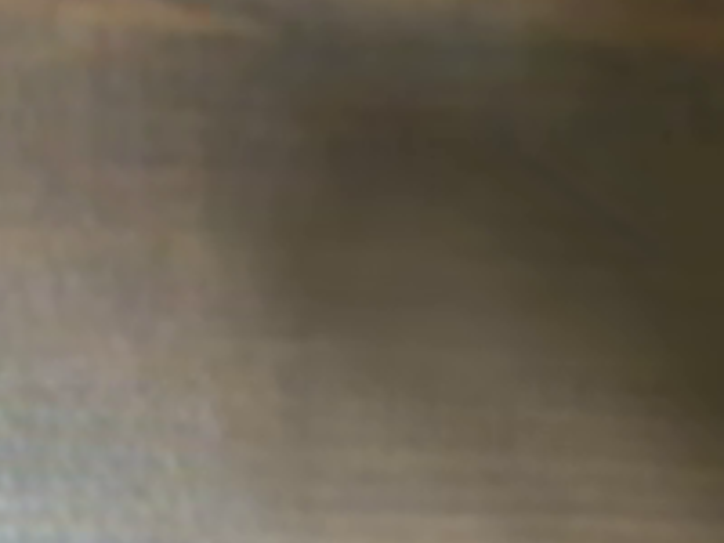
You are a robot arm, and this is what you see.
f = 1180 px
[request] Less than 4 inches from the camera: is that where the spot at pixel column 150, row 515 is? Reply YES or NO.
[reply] NO
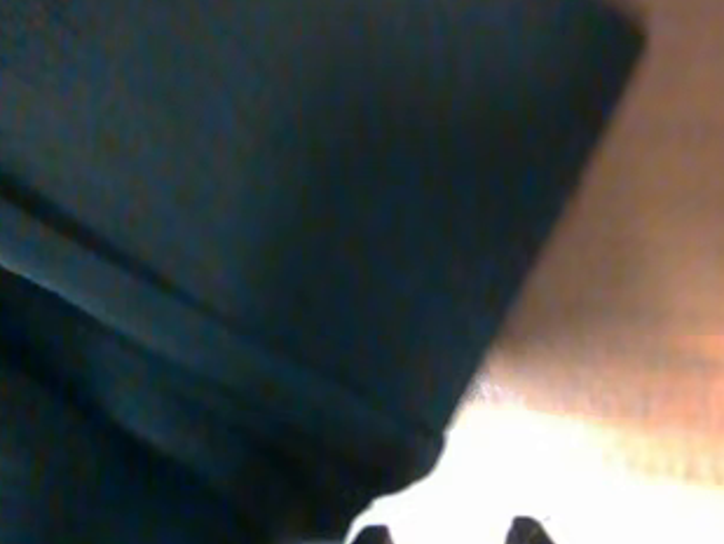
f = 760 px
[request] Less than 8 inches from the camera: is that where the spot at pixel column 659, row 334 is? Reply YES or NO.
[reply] YES
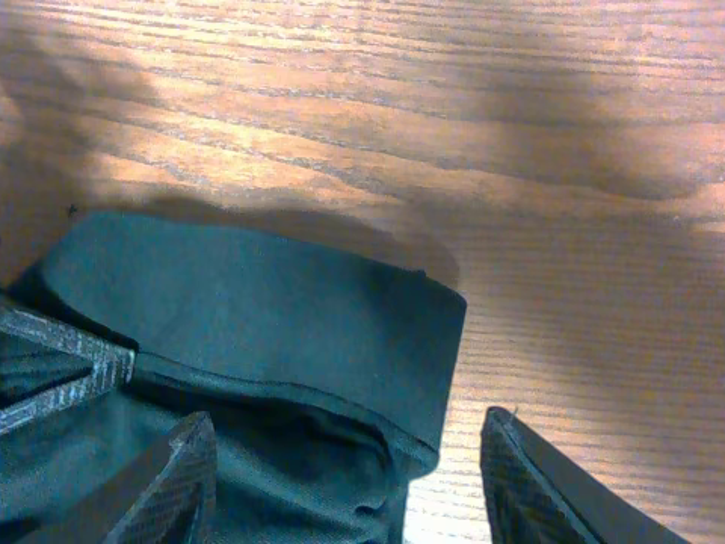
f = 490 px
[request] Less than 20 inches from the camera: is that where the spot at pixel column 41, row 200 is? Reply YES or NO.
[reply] YES
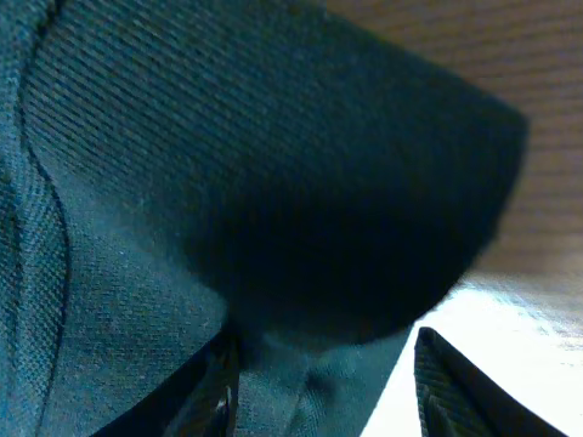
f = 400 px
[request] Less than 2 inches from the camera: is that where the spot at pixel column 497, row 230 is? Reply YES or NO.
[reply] NO
